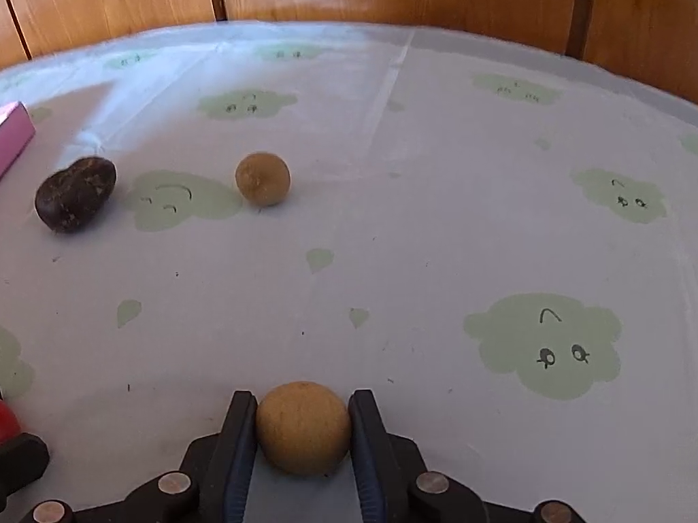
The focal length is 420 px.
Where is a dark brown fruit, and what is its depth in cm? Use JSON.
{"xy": [71, 196], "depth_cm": 17.1}
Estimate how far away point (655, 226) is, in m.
0.158
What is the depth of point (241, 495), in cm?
8.8
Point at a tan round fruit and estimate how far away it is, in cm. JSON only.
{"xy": [301, 424], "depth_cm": 10.3}
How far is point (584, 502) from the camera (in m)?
0.093
